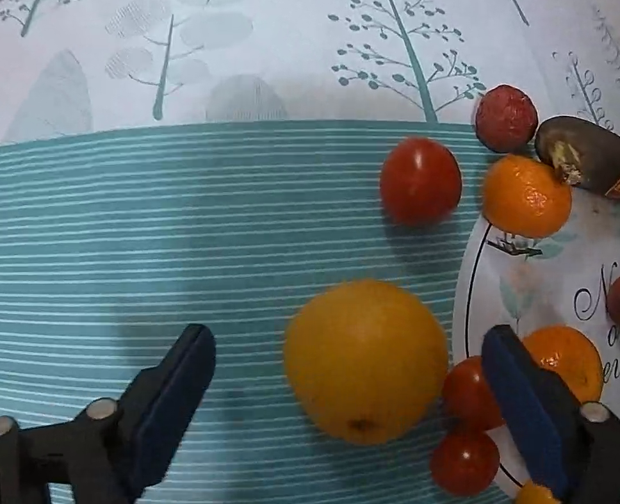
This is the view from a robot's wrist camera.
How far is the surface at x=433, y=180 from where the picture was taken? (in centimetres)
about 13.8 centimetres
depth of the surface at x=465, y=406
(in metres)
about 0.126 metres
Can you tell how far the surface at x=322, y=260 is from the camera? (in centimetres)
about 15.4 centimetres
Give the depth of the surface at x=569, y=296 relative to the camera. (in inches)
about 6.4 inches
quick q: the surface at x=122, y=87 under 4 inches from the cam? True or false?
false
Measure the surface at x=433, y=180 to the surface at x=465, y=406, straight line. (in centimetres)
about 8.4 centimetres
